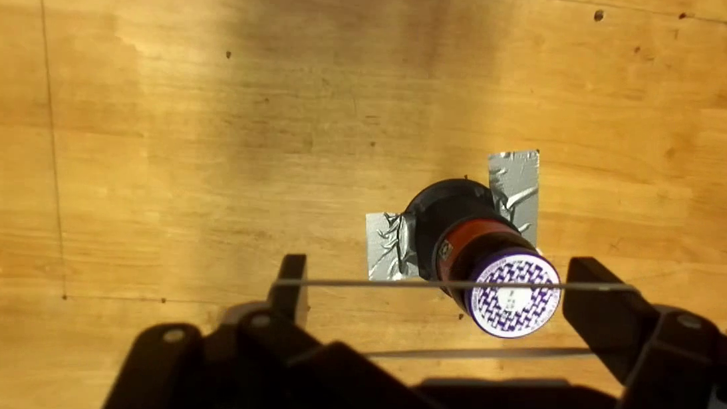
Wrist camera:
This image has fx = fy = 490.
**Question:** Of pixel [121, 84] and pixel [168, 386], which lies nearer to the camera?
**Answer:** Pixel [168, 386].

**Question:** Range to pixel [210, 80]? No need to be exact. Don't use digits.
**Answer:** Four hundred two millimetres.

**Question:** Compute the depth of pixel [36, 326] in camera coordinates. No need to be exact. Don't use digits.
**Answer:** Four hundred forty-five millimetres.

**Question:** What's the distance to pixel [388, 95] from the camera position? No need to be exact. Don't use digits.
**Answer:** Four hundred twenty-six millimetres.

